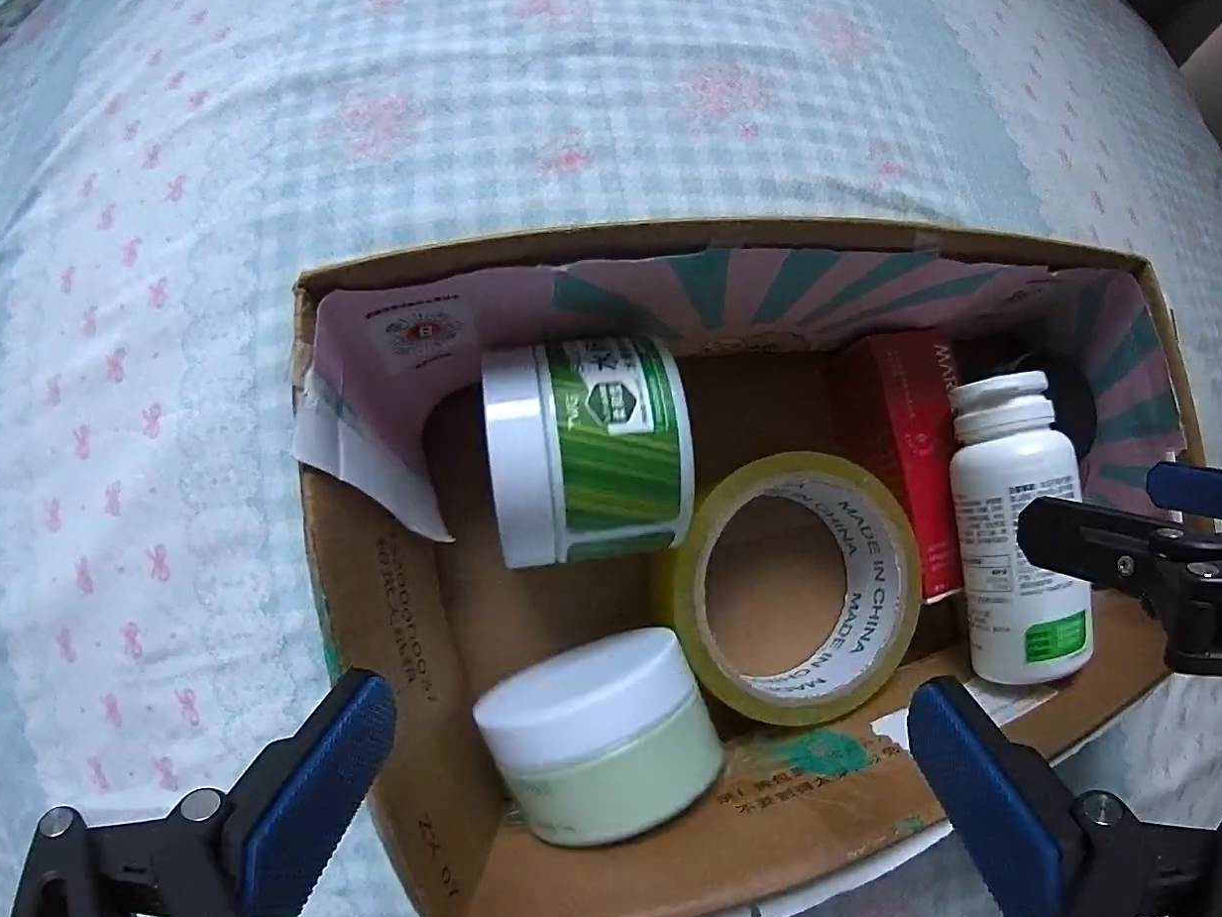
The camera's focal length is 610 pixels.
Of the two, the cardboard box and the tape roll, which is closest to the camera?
the cardboard box
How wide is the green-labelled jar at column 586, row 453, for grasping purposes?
approx. 55 millimetres
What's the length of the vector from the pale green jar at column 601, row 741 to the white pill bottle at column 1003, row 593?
approx. 144 millimetres
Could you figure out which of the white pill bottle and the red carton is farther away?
the red carton
